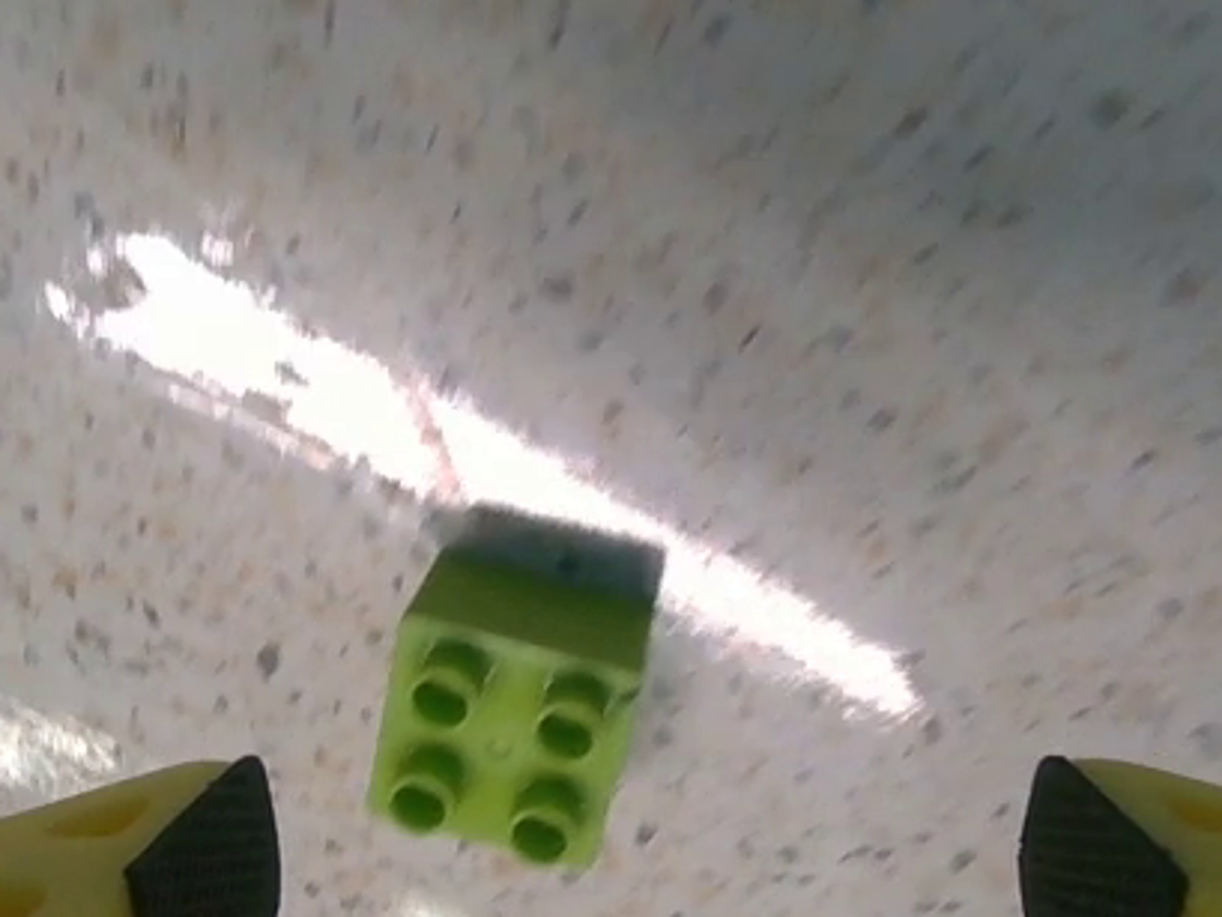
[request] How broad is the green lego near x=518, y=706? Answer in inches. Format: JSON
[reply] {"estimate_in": 1.2}
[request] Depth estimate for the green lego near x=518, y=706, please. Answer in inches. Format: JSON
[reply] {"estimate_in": 5.8}
